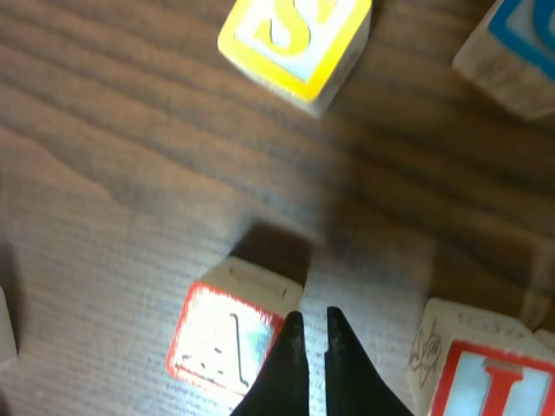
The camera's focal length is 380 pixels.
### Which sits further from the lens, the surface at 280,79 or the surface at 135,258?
surface at 135,258

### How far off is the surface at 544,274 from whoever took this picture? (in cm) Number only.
11.3

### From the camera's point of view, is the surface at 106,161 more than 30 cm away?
No.

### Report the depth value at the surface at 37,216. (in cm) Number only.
14.6

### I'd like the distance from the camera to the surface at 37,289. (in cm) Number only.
14.9

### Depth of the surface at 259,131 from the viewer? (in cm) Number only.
12.7

